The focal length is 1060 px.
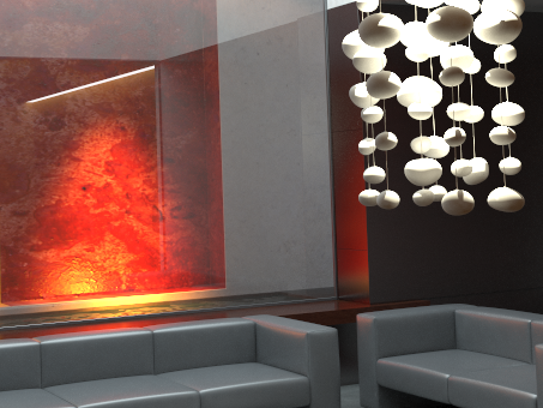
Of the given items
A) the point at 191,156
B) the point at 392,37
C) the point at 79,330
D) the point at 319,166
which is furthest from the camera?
the point at 319,166

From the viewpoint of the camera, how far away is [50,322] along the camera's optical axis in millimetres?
7715

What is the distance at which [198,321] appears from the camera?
7.26 metres

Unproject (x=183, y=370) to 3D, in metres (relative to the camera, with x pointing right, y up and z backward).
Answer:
(-0.57, -1.08, -7.01)

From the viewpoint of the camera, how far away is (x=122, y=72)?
7.98 metres

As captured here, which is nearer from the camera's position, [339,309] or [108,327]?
[108,327]

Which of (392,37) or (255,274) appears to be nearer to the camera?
(392,37)

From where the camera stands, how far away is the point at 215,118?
8.37 metres

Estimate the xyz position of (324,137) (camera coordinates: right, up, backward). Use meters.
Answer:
(0.44, 0.56, -8.86)

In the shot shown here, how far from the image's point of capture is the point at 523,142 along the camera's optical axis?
9.29 meters

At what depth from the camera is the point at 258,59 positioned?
8.55 meters

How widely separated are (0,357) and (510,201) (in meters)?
3.88

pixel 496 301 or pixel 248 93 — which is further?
pixel 496 301

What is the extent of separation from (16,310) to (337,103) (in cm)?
309

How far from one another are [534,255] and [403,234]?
1389mm

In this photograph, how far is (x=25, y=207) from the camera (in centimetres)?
761

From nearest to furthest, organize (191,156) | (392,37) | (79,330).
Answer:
(392,37), (79,330), (191,156)

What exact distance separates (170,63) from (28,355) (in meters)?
2.70

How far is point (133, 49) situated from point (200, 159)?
1.00m

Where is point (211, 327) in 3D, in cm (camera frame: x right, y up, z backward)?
(-40, -81, -715)

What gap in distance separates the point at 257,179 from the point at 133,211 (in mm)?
1096

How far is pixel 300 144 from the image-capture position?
8.75m

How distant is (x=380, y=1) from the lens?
848 cm
